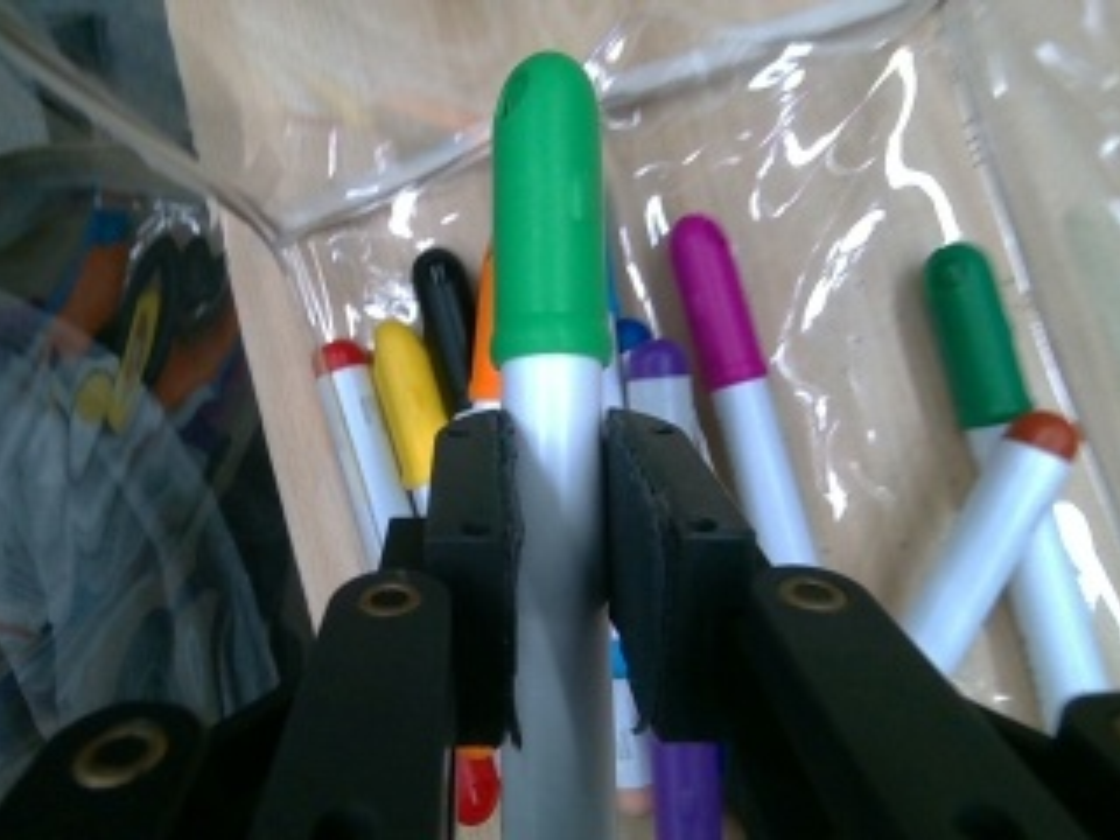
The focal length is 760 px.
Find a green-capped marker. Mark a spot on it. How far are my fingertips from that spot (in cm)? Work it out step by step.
Where the fingertips would meet: at (549, 464), depth ≈ 11.2 cm
Green-capped marker: at (971, 327), depth ≈ 19.0 cm
Forward = object depth - fingertip depth = 19.0 - 11.2 = 7.8 cm
Right of the fingertips ≈ 11.2 cm
Down from the fingertips ≈ -3.0 cm
Straight-line distance = √(forward² + right² + down²) = √(7.8² + 11.2² + (-3.0)²) = 14.0 cm
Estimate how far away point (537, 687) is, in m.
0.095
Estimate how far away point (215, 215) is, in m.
0.234
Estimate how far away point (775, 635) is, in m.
0.066
